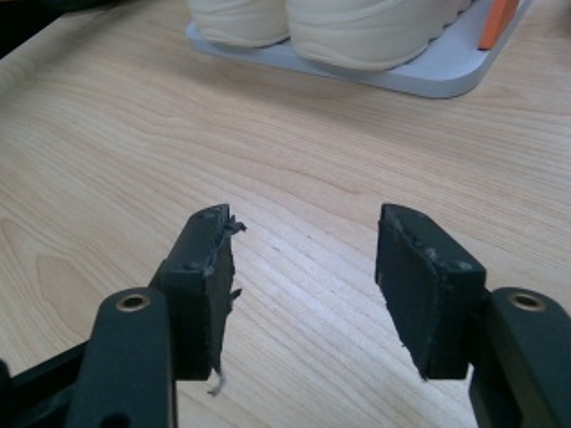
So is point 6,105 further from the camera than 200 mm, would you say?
yes

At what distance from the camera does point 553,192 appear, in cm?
about 17.5 cm

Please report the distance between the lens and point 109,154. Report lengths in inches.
about 10.9 in

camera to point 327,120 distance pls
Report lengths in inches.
about 9.4 in

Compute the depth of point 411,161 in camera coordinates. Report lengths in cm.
about 20.5 cm

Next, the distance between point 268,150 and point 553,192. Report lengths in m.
about 0.145 m

